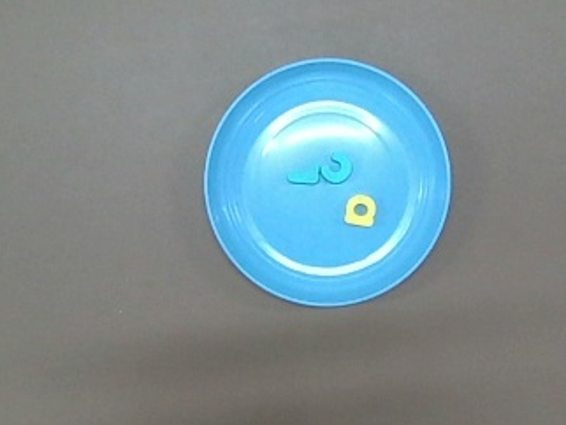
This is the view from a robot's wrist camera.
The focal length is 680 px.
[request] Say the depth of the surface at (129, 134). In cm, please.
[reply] It's about 57 centimeters away.
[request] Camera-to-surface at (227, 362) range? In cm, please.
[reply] It's roughly 58 centimeters from the lens.
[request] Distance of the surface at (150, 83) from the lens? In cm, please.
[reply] It's about 57 centimeters away.
